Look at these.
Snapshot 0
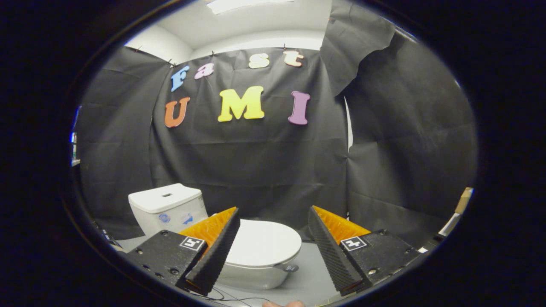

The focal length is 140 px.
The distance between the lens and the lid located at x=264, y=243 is 0.409 meters.
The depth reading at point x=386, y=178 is 0.555 meters.
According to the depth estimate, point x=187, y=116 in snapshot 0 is 0.986 meters from the camera.
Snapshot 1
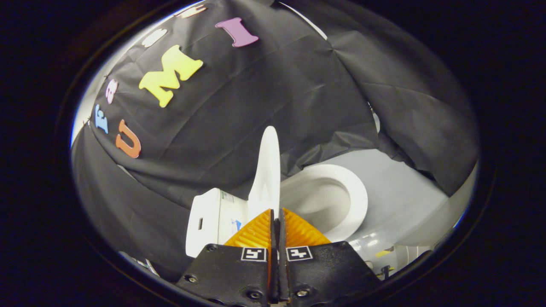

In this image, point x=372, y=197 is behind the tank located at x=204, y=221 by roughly 0.187 meters.
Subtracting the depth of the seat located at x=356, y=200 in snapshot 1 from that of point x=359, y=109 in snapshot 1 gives 0.391 meters.
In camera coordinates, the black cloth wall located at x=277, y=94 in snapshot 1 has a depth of 0.749 meters.
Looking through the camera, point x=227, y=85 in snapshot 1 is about 0.631 meters away.
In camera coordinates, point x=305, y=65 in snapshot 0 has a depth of 0.987 meters.
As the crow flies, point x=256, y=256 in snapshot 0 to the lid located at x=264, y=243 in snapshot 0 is 0.087 meters.
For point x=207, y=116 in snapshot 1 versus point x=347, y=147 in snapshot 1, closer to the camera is point x=207, y=116 in snapshot 1.
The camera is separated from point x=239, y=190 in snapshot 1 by 1.255 meters.
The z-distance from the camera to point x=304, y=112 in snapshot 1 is 0.871 meters.
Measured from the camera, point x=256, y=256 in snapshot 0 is 0.325 meters away.
